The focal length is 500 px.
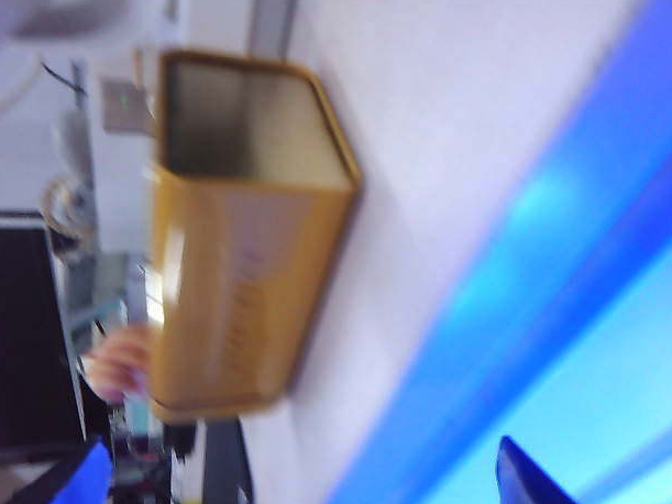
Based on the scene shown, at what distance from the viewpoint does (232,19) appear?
0.238m

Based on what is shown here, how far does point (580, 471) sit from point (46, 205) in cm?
62.0

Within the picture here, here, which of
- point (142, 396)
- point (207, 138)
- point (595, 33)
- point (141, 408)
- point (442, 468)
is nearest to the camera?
point (595, 33)

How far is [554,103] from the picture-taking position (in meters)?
0.083

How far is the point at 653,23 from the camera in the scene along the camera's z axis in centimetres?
7.2

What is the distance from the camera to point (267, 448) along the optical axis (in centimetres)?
28.3

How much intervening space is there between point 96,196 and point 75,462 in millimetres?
534

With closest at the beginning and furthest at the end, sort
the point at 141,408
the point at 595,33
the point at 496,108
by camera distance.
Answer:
1. the point at 595,33
2. the point at 496,108
3. the point at 141,408

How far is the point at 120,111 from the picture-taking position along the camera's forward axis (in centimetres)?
49.4

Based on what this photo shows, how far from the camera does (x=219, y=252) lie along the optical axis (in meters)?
0.157

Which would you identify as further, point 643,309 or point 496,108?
point 496,108

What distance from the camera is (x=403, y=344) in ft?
0.427

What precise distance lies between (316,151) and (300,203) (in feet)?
0.073

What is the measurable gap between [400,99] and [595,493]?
0.099 m

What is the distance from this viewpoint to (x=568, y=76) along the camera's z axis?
0.080m

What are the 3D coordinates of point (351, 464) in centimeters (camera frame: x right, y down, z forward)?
(0.5, 7.0, 16.6)

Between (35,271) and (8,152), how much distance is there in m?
0.203

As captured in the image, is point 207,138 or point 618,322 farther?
point 207,138

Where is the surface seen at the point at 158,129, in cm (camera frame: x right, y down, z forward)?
(-5.3, -3.7, 15.1)

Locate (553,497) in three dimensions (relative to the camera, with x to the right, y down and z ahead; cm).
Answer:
(3.3, 3.7, 7.6)

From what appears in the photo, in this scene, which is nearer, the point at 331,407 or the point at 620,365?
the point at 620,365

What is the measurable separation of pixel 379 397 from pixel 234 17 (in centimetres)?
18.9

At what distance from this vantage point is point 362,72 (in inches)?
6.28
